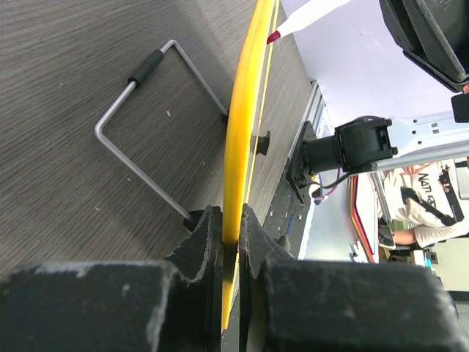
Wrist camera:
The left/right displacement of the marker at 313,10 relative to the tool tip is 3.8 centimetres to the right.
The marker at 313,10 appears at a camera distance of 12.6 centimetres.
